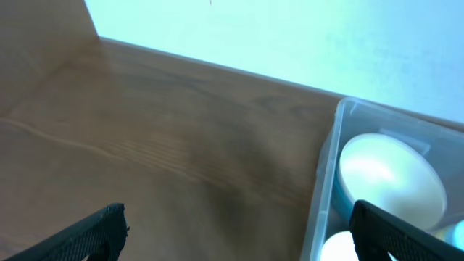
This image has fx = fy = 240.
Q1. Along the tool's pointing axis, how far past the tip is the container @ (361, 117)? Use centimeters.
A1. 33.7 centimeters forward.

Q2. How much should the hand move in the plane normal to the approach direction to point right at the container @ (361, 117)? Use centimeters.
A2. Shift 24.0 centimeters right and 9.8 centimeters down.

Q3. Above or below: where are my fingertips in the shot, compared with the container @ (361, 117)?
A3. The fingertips appear below the container @ (361, 117) in the shot.

